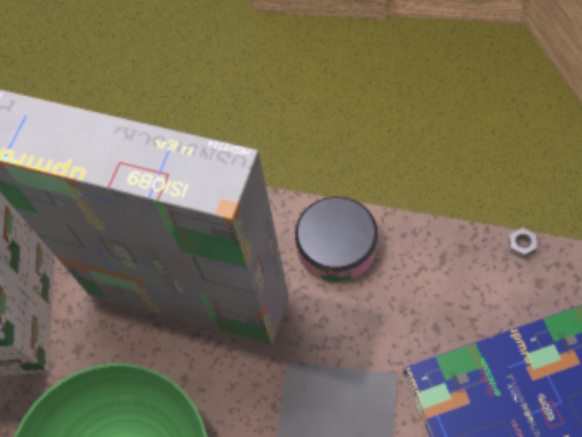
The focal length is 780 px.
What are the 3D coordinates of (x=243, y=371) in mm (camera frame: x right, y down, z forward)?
(-48, 152, 771)

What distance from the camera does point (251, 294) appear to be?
652 millimetres

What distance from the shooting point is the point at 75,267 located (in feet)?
2.437

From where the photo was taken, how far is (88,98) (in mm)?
1939

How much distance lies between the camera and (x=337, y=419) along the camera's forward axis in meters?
0.739

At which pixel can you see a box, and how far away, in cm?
(142, 211), 56.2 cm

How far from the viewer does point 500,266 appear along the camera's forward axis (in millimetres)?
802

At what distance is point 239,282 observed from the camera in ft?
2.083

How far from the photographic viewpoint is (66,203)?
59.4 centimetres

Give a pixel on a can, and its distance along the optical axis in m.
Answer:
(337,238), 0.790 m

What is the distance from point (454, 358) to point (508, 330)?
0.199 ft

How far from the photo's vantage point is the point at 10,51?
2.021 m

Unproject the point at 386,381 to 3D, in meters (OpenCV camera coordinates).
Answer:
(0.093, 0.159, 0.752)

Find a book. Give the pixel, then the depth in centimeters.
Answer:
[528,403], 71.3 centimeters

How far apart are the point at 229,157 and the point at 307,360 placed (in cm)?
29.6
